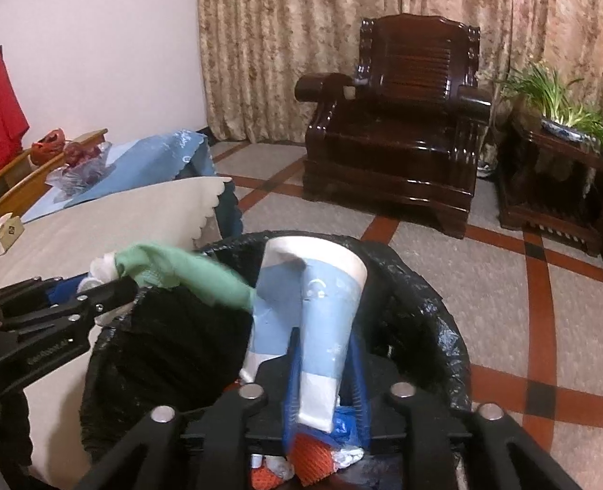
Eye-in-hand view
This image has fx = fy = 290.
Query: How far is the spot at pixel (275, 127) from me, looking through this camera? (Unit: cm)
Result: 228.0
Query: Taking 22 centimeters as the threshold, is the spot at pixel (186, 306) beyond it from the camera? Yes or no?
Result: Yes
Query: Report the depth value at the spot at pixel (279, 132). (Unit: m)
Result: 2.291
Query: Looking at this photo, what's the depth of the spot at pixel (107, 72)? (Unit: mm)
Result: 1488
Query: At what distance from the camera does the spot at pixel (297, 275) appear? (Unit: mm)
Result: 123
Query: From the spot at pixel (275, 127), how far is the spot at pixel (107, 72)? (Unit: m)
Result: 1.470
